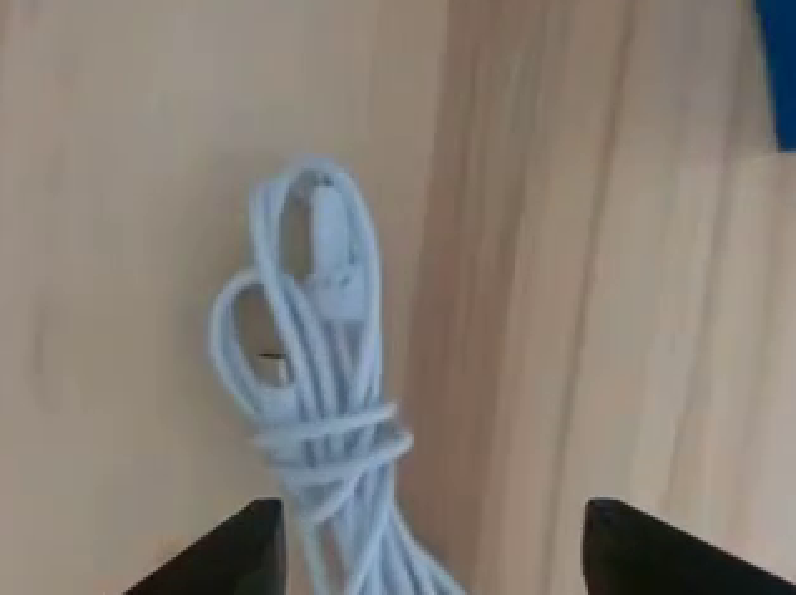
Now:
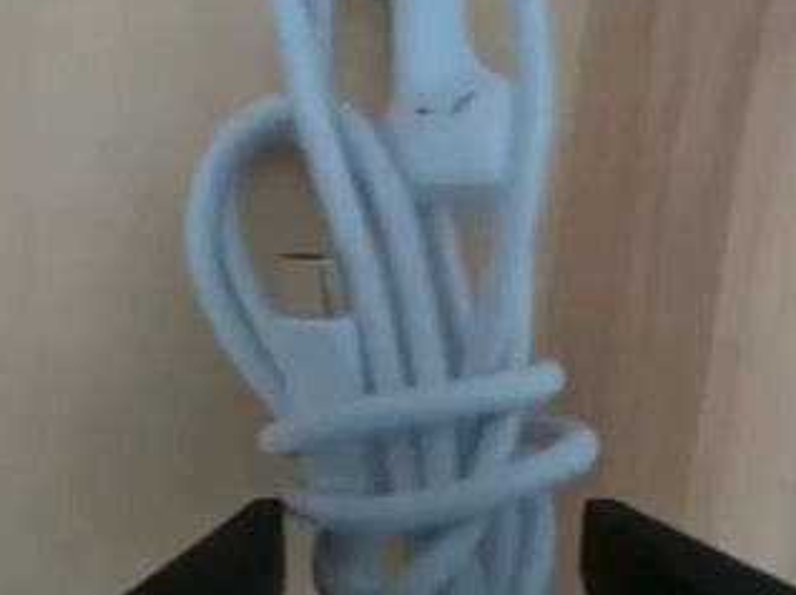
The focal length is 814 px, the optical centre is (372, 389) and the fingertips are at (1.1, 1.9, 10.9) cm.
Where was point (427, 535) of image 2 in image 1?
[332, 485]
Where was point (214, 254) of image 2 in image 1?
[225, 353]
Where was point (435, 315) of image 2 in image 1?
[334, 382]
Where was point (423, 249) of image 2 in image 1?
[327, 350]
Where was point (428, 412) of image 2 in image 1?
[331, 430]
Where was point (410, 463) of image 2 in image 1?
[323, 450]
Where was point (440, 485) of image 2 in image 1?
[338, 462]
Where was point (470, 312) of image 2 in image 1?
[350, 377]
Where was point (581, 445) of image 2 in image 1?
[406, 441]
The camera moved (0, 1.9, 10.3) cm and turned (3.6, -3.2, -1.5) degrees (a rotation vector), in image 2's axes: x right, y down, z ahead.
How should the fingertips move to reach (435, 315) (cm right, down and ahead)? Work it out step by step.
In image 1: (334, 382)
Lens distortion: small
Corrected for the turn = (334, 382) rotated by (-3.6, 3.2, 1.5) degrees = (379, 433)
Parallax in y = 433 - 315 = 118 px
Pixels from centre = 433 - 389 = 44 px
Depth = (focal length * move down - pixels from centre * move ahead) / parallax = (814 * 1.9 - 44 * 10.3) / 118 = (1546.6 - 453.2) / 118 = 1093.4 / 118 = 9.3 cm
Right of the camera = (x - centre x) * depth / focal length = (435 - 372) * 9.3 / 814 = 0.7 cm
Down from the camera = (y - centre y) * depth / focal length = (315 - 389) * 9.3 / 814 = -0.8 cm
From the fingertips = (right, down, depth) - fingertips = (0.7, -0.8, 9.3) - (1.1, 1.9, 10.9) = (-0.4, -2.7, -1.6) cm
Between the fingers? no
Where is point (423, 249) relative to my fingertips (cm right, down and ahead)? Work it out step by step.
In image 1: (327, 350)
Lens distortion: small
Corrected for the turn = (327, 350) rotated by (-3.6, 3.2, 1.5) degrees = (373, 401)
Parallax in y = 401 - 249 = 152 px
Pixels from centre = 401 - 389 = 12 px
Depth = (focal length * move down - pixels from centre * move ahead) / parallax = (814 * 1.9 - 12 * 10.3) / 152 = (1546.6 - 123.6) / 152 = 1423 / 152 = 9.4 cm
Right of the camera = (x - centre x) * depth / focal length = (423 - 372) * 9.4 / 814 = 0.6 cm
Down from the camera = (y - centre y) * depth / focal length = (249 - 389) * 9.4 / 814 = -1.6 cm
From the fingertips = (right, down, depth) - fingertips = (0.6, -1.6, 9.4) - (1.1, 1.9, 10.9) = (-0.5, -3.5, -1.5) cm
Between the fingers? no
